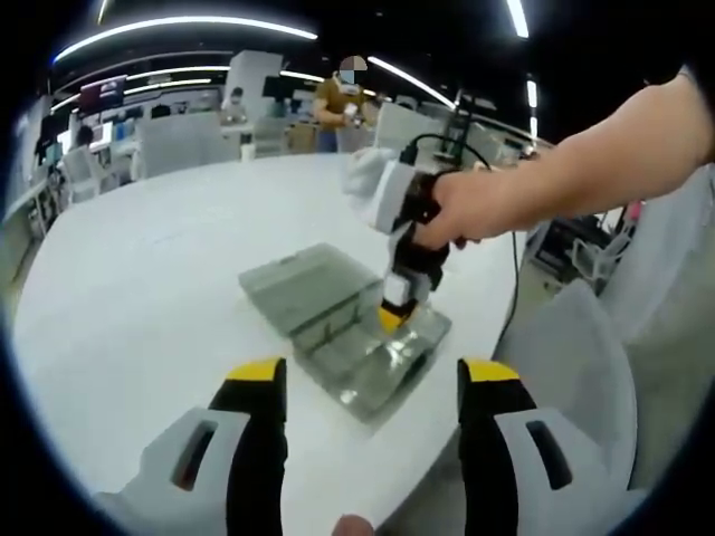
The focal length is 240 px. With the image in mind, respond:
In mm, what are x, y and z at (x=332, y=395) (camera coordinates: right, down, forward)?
(-38, 145, 220)

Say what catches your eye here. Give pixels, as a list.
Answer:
- white table (134, 290)

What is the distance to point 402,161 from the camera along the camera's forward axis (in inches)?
8.22

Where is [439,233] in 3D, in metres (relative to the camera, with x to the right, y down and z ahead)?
(0.060, -0.021, 0.193)

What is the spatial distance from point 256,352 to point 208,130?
1.190 m

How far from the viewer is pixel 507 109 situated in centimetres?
342.0

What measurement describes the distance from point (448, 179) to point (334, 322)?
20.4cm

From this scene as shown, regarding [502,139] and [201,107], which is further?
[502,139]

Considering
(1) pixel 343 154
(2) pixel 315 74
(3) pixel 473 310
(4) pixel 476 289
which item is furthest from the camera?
(2) pixel 315 74

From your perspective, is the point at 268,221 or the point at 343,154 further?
the point at 343,154

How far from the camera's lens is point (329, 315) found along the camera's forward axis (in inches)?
10.57

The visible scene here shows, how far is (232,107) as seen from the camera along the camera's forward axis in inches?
103.60

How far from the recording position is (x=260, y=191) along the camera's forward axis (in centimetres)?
64.7

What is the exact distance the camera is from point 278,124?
2.550 m

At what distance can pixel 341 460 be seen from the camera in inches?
6.30

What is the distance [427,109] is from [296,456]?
5.170 m

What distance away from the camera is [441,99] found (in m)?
3.829

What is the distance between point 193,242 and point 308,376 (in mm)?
353
